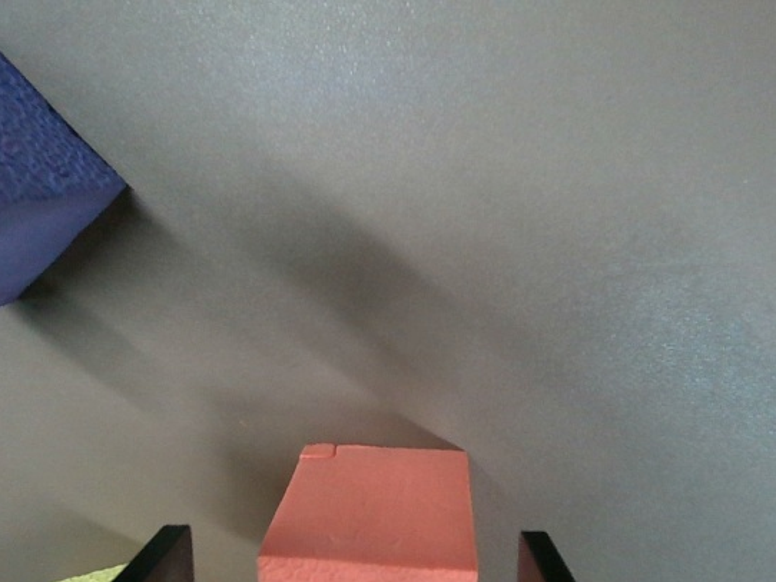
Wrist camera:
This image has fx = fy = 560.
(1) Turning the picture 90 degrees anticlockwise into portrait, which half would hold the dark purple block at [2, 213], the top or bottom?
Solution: Bottom.
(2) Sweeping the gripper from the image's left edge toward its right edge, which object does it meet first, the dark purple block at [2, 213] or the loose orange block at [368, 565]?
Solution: The dark purple block.
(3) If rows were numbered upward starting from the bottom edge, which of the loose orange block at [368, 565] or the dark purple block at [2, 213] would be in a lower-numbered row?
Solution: The loose orange block.
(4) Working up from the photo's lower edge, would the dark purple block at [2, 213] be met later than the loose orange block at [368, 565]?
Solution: Yes.
